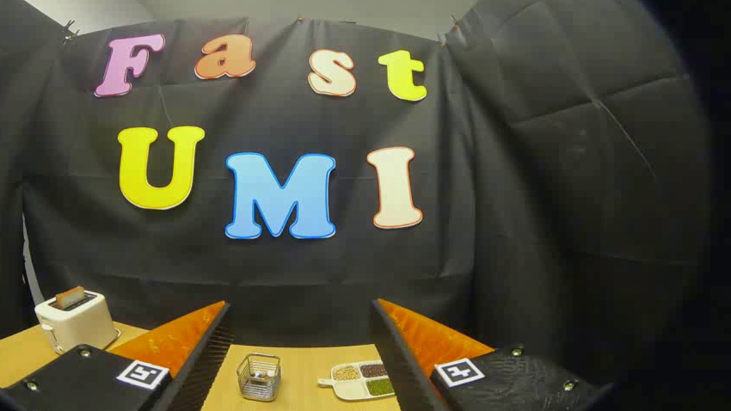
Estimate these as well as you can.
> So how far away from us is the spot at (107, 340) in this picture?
about 413 mm
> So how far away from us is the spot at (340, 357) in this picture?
about 650 mm
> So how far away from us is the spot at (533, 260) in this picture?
about 713 mm
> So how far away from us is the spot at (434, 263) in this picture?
about 913 mm
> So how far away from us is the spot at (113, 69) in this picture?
about 651 mm
